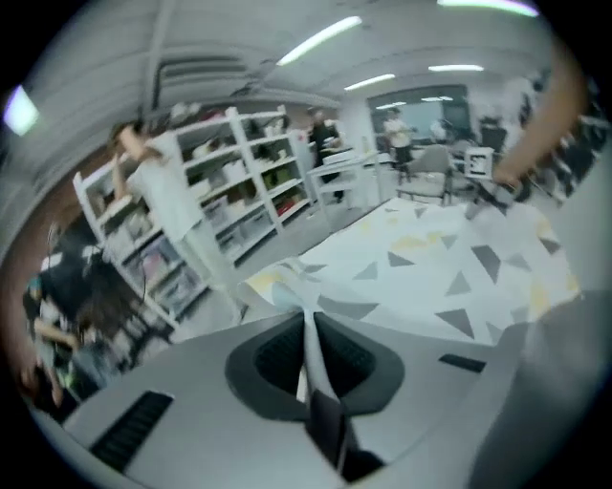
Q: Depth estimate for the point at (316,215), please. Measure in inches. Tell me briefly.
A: The camera sees the point at (316,215) at a depth of 96.7 in.
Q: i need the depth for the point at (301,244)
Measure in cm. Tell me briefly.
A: The estimated depth of the point at (301,244) from the camera is 187.1 cm.
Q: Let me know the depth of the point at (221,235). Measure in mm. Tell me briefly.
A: Relative to the camera, the point at (221,235) sits at a depth of 1727 mm.
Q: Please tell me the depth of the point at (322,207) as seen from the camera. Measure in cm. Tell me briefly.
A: The distance between the lens and the point at (322,207) is 167.5 cm.
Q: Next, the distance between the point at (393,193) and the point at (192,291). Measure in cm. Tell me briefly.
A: The real-world distance between the point at (393,193) and the point at (192,291) is approximately 339.3 cm.
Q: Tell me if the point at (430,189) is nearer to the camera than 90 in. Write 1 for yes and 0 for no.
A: 1
